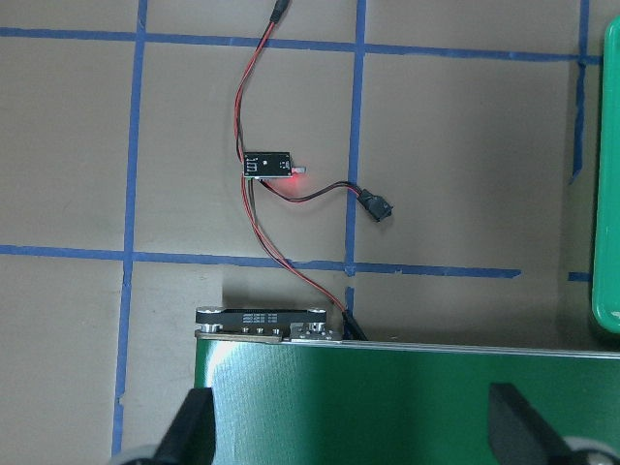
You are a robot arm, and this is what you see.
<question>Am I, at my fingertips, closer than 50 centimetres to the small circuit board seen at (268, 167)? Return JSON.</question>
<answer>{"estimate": true}</answer>
